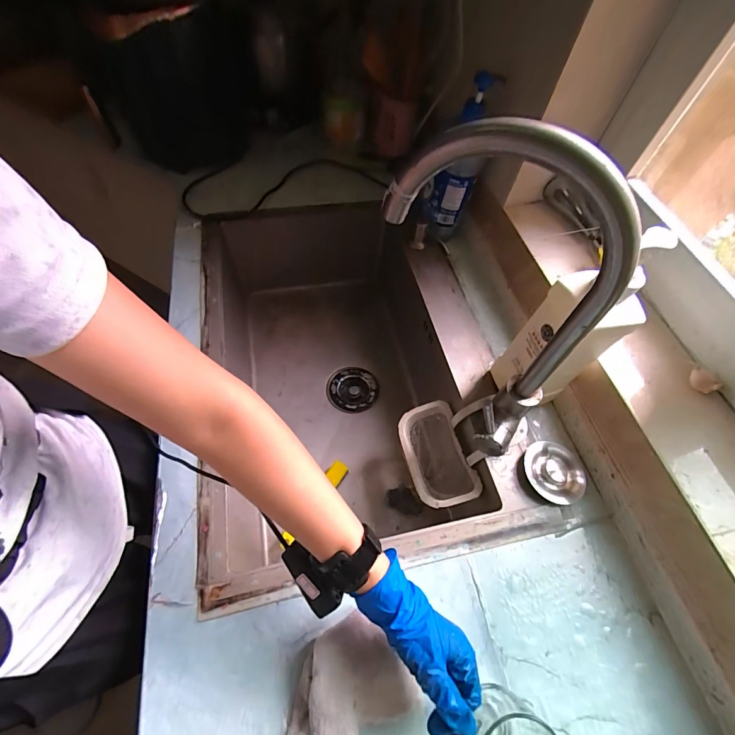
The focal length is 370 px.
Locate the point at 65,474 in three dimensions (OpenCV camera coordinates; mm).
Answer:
(-278, 99, 337)

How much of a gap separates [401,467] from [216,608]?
38.3 centimetres

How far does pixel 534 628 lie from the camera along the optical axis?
0.418m

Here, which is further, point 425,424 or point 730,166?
point 425,424

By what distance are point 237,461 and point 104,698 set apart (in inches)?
18.32

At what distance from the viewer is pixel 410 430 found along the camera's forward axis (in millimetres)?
608

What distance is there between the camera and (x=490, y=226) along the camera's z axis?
65.3 centimetres

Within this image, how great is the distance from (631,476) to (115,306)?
0.566m

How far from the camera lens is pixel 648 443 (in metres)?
0.437

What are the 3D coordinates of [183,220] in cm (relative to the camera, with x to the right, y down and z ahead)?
(-37.9, -30.3, 75.3)

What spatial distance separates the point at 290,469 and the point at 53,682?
32.6 cm

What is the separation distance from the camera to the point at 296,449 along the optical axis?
305mm

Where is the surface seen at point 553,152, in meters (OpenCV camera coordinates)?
(0.121, -0.140, 0.238)

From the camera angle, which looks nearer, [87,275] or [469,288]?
[87,275]

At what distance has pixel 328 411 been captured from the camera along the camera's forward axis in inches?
29.90

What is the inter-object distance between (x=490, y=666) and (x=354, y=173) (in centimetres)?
90.5

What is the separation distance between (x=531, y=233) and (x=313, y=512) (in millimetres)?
557

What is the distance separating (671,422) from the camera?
43.9cm

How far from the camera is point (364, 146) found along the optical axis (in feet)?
2.727

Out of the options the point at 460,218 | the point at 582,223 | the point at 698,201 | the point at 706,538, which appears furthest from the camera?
the point at 460,218

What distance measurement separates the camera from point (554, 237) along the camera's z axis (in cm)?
59.0

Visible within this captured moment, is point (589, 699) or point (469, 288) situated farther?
point (469, 288)

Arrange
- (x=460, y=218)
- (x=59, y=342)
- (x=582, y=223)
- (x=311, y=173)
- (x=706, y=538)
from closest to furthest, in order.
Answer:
(x=59, y=342)
(x=706, y=538)
(x=582, y=223)
(x=460, y=218)
(x=311, y=173)
